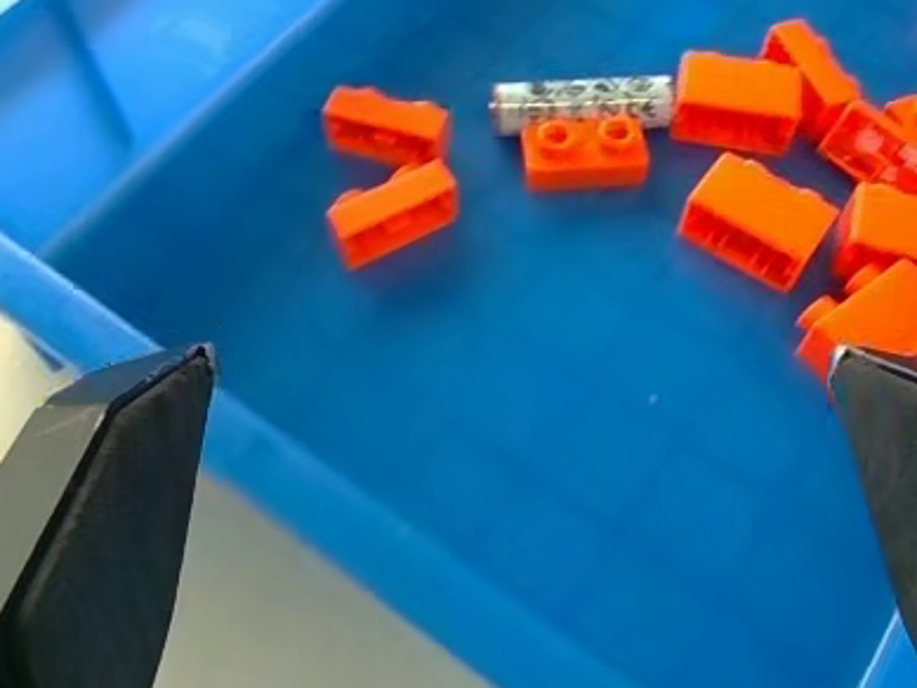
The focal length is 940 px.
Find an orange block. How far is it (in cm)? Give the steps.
Location: (746, 215)
Endpoints: (696, 187), (812, 251)
Size in pixels = sqrt((812 - 696)^2 + (251 - 187)^2) = 132 px
Real size: about 2.9 cm
Depth = focal length * real size / size in pixels = 940 * 2.9 / 132 = 20.7 cm
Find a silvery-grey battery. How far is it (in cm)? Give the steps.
Location: (599, 97)
Endpoints: (491, 109), (672, 100)
Size in pixels = sqrt((672 - 491)^2 + (109 - 100)^2) = 181 px
Real size: about 4.5 cm
Depth = focal length * real size / size in pixels = 940 * 4.5 / 181 = 23.4 cm
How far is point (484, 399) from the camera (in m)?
0.20
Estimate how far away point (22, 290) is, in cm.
15.2
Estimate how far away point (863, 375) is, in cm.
9.9
